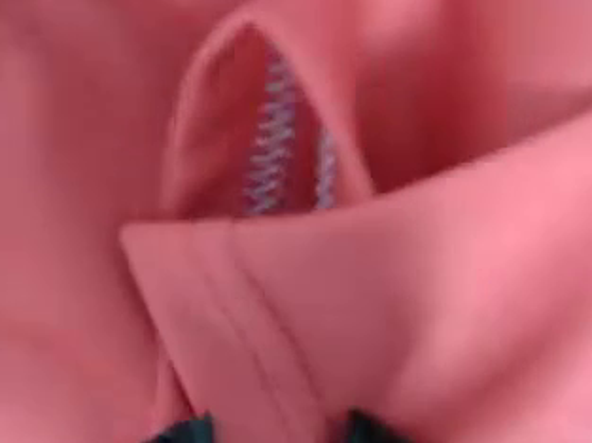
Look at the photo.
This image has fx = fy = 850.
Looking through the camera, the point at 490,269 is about 111 millimetres away.
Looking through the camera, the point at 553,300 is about 111 millimetres away.
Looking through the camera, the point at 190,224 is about 113 millimetres away.
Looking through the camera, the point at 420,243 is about 110 millimetres away.
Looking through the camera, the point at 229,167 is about 115 millimetres away.
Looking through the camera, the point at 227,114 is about 111 millimetres away.
